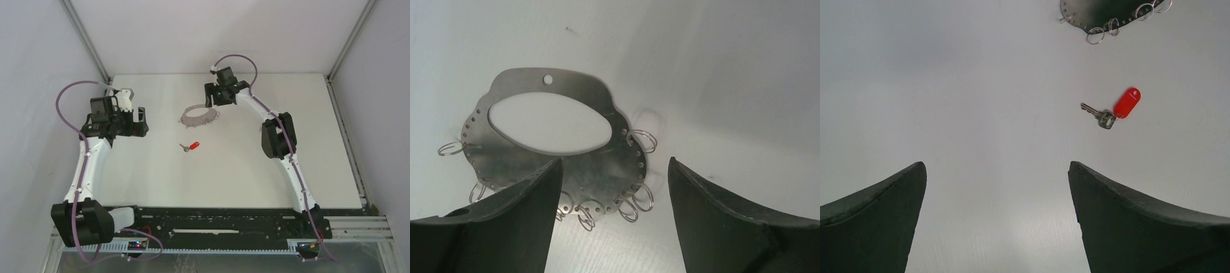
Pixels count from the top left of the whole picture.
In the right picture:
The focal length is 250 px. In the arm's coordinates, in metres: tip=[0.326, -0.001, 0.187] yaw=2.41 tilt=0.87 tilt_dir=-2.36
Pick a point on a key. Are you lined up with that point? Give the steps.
Key: pixel (1106, 119)
Spot straight below the gripper: (989, 148)
Error right in the picture: about 0.163 m
Error up in the picture: about 0.039 m
Picture right, in the arm's axes = (cos(yaw), sin(yaw)) = (cos(2.41), sin(2.41)) = (-0.744, 0.668)
Picture up, in the arm's axes = (-sin(yaw), cos(yaw)) = (-0.668, -0.744)
Move = error right * picture right + error up * picture up = 0.163 * (-0.744, 0.668) + 0.039 * (-0.668, -0.744) = (-0.147, 0.080) m
New position = tip + move = (0.326, -0.001) + (-0.147, 0.080) = (0.179, 0.079) m
Distance to move = sqrt((-0.147)^2 + 0.080^2) = 0.167 m
Lined up (within 0.02 m)? 0.167 >= 0.02, so no
